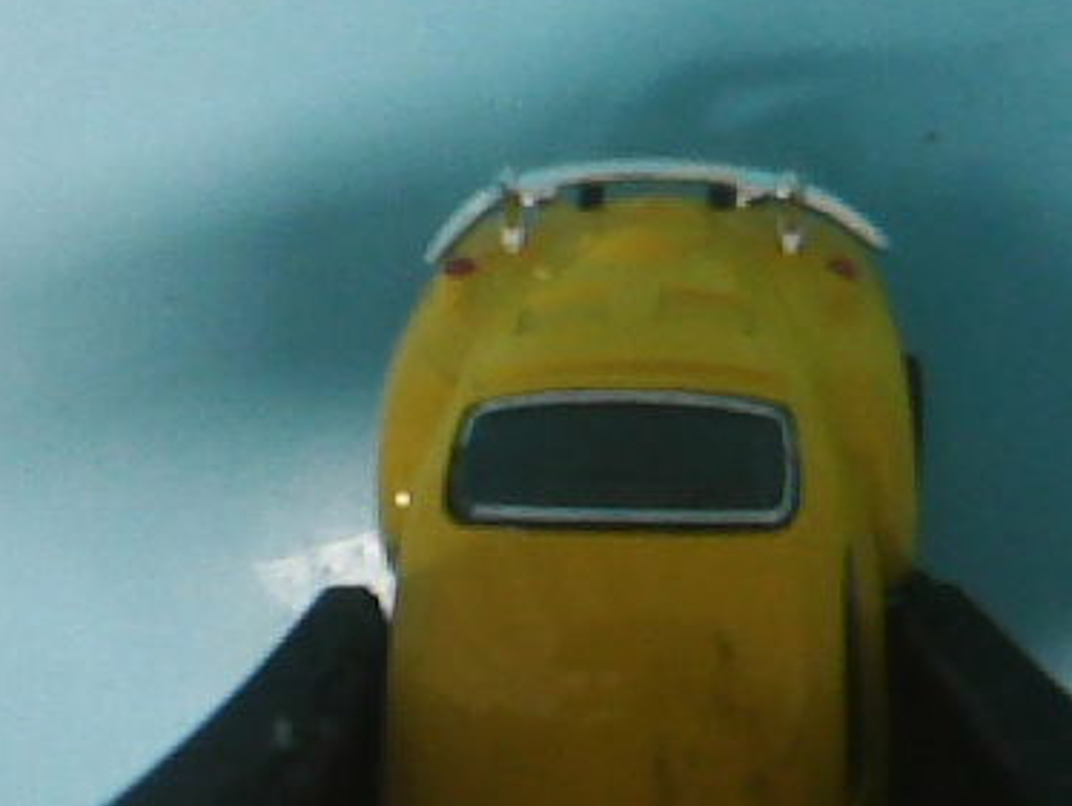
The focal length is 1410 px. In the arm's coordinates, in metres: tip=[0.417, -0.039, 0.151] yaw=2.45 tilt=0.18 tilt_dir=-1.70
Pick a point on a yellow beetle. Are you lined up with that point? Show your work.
Yellow beetle: at (652, 434)
Spot straight below the gripper: (633, 763)
Offset right in the image: about 0.000 m
Offset up in the image: about 0.030 m
Image right, in the arm's axes = (cos(yaw), sin(yaw)) = (cos(2.45), sin(2.45)) = (-0.770, 0.638)
Image up, in the arm's axes = (-sin(yaw), cos(yaw)) = (-0.638, -0.770)
Move = offset right * image right + offset up * image up = 0.000 * (-0.770, 0.638) + 0.030 * (-0.638, -0.770) = (-0.019, -0.023) m
Goal = tip + move = (0.417, -0.039) + (-0.019, -0.023) = (0.398, -0.062) m
Distance to move = sqrt((-0.019)^2 + (-0.023)^2) = 0.030 m
Lined up (within 0.02 m)? 0.030 >= 0.02, so no
